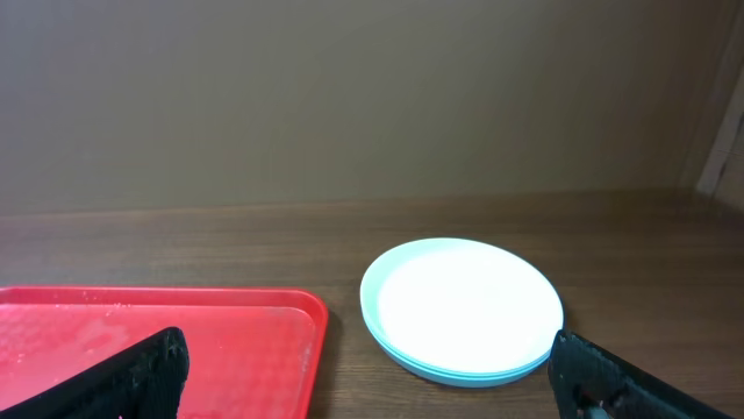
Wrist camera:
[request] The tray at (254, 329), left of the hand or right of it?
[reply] From what I can see, left.
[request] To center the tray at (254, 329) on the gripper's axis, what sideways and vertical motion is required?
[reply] You'd move 11.2 cm to the left and 18.6 cm down.
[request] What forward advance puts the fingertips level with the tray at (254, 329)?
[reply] Approximately 20.9 cm.
